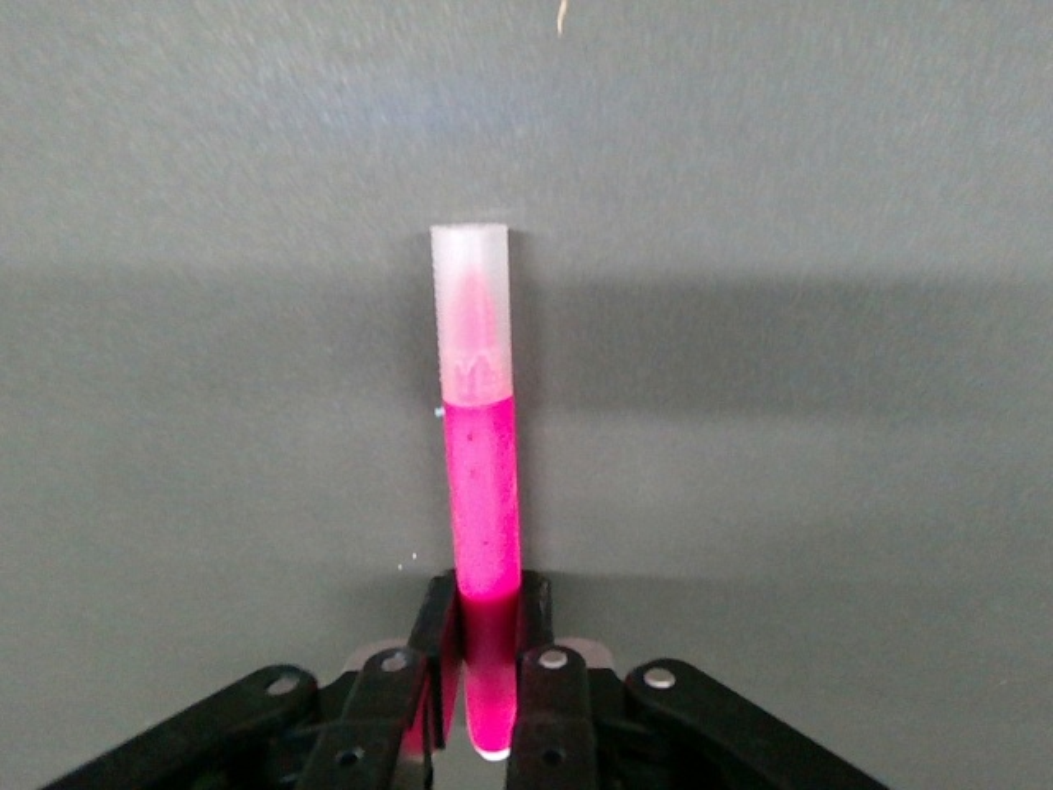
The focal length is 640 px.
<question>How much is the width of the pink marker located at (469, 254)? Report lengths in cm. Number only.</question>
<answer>1.4</answer>
